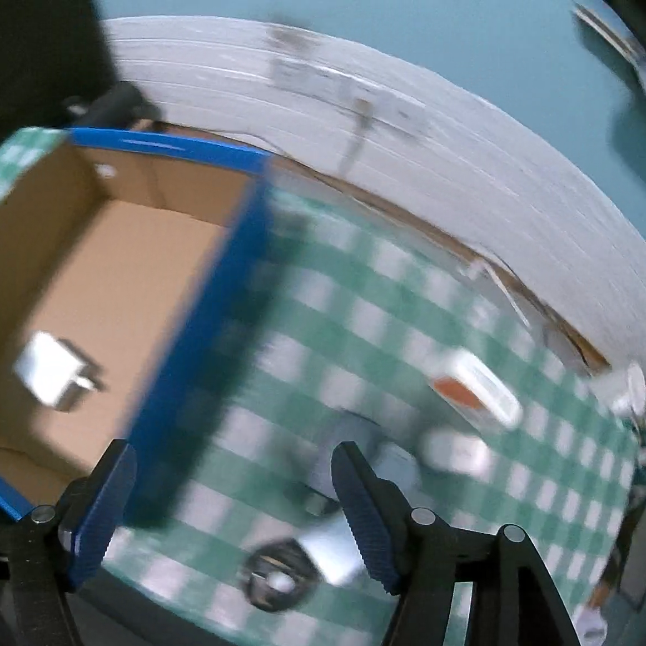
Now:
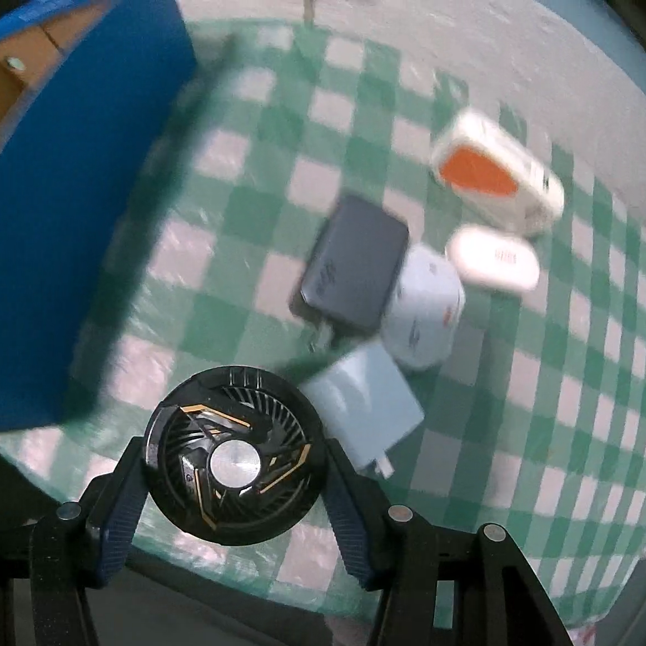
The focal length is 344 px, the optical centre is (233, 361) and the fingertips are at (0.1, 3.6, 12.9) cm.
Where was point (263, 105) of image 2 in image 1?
[316, 310]
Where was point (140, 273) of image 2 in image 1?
[207, 438]
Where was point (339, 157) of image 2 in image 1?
[363, 365]
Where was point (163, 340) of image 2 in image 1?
[220, 490]
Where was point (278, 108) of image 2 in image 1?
[327, 316]
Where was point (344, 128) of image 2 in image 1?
[372, 338]
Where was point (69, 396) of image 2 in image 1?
[140, 510]
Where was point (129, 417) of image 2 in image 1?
[188, 534]
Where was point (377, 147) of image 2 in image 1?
[392, 357]
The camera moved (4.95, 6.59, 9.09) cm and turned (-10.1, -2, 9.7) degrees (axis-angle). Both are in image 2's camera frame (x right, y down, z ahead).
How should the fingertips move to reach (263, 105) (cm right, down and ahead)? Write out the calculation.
Match in image 1: (316, 310)
Lens distortion: too large to triangulate
Depth by eye ≈ 18.1 cm
Right of the camera ≈ 2.0 cm
Down from the camera ≈ -17.0 cm
From the fingertips = (right, down, depth) - fingertips = (2.0, -17.0, 18.1) - (0.1, 3.6, 12.9) = (1.9, -20.6, 5.2) cm
Would closing now pinch that exact spot? no
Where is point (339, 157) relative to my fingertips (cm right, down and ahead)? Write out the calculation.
Match in image 1: (363, 365)
Lens distortion: too large to triangulate
Depth by eye ≈ 18.4 cm
Right of the camera ≈ 6.8 cm
Down from the camera ≈ -13.0 cm
From the fingertips = (right, down, depth) - fingertips = (6.8, -13.0, 18.4) - (0.1, 3.6, 12.9) = (6.7, -16.6, 5.5) cm
Would closing now pinch that exact spot? no
